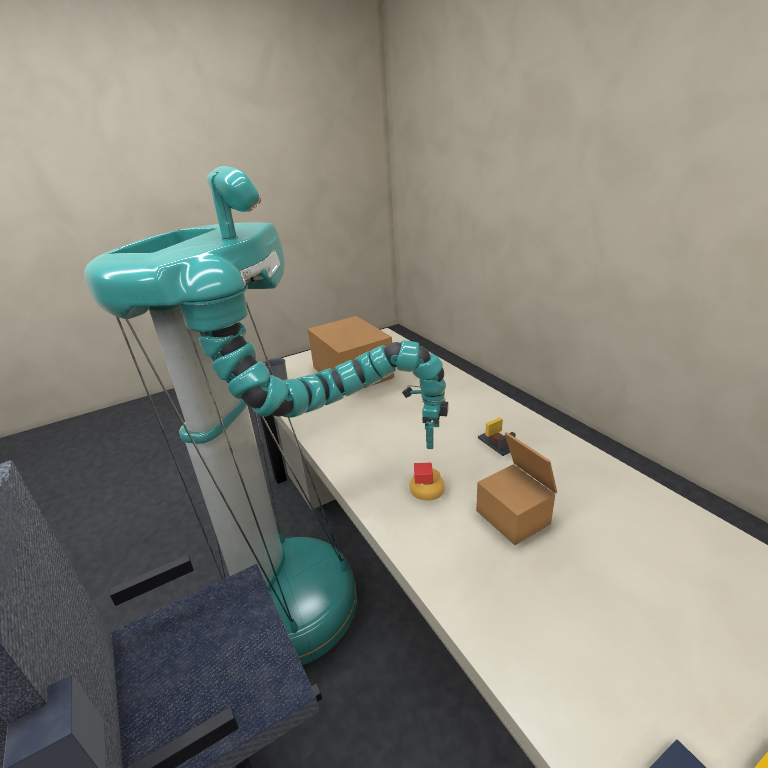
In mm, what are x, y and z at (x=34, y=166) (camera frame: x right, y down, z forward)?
(-2212, -1376, 2948)

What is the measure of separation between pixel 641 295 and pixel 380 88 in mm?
2780

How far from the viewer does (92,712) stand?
3.042ft

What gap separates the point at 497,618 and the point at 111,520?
2.320 metres

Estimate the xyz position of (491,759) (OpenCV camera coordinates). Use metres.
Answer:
(0.351, 1.225, 1.520)

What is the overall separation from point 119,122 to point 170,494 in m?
2.452

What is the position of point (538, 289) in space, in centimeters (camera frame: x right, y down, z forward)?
(103.1, -63.1, 310.9)

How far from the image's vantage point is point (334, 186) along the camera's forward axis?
3.981 meters

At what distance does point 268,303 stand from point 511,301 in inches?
81.37

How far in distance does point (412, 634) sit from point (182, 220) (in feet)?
10.489

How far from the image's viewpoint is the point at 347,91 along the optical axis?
373.5 centimetres

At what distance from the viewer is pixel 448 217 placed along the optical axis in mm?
3686

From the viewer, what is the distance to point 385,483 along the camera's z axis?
5.321 feet

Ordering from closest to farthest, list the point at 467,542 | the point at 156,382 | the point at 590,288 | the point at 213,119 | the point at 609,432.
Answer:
the point at 467,542 < the point at 590,288 < the point at 609,432 < the point at 213,119 < the point at 156,382

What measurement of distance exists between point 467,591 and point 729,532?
0.793 metres

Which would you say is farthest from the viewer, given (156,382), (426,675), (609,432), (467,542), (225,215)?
(156,382)

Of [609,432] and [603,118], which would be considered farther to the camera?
[609,432]

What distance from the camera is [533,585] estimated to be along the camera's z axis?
1.233m

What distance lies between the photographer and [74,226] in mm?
3171

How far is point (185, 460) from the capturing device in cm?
304.7

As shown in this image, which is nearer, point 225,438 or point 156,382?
point 225,438

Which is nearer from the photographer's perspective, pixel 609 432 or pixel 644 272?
pixel 644 272

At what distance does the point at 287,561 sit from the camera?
202.7 centimetres
